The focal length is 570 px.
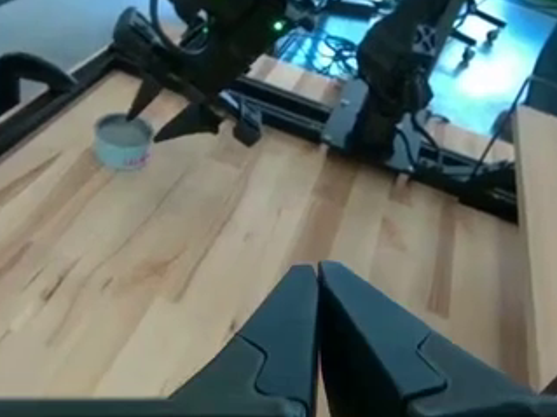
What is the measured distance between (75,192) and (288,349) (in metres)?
0.55

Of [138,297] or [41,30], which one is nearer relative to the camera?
[138,297]

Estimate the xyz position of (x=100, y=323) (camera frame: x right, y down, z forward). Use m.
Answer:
(-0.149, 0.096, 0.470)

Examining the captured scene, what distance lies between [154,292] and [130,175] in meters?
0.16

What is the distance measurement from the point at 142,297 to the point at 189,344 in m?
0.06

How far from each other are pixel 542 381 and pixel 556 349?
0.03 meters

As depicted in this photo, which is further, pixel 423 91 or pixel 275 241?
pixel 423 91

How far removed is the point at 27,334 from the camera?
44.6cm

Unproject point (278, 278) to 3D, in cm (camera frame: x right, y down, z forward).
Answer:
(-0.1, 6.8, 55.7)

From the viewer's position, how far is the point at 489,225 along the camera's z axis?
0.70 meters

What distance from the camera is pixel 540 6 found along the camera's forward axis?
399.5 cm

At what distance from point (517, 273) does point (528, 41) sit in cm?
358.0

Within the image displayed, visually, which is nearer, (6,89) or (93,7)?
(6,89)

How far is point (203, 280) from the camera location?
1.746 ft

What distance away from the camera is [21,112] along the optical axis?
62.6cm

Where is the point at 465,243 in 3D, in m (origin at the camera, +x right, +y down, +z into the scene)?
(0.217, 0.040, 0.669)

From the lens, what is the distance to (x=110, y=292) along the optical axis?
49.6 centimetres

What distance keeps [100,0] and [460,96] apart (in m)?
1.88

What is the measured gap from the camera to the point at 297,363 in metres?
0.07

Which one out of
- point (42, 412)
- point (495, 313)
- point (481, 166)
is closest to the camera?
point (42, 412)

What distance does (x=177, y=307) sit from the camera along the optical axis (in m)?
0.50

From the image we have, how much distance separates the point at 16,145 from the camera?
1.981 feet

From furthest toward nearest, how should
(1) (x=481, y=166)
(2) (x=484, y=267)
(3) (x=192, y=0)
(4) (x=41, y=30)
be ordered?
(4) (x=41, y=30), (1) (x=481, y=166), (2) (x=484, y=267), (3) (x=192, y=0)
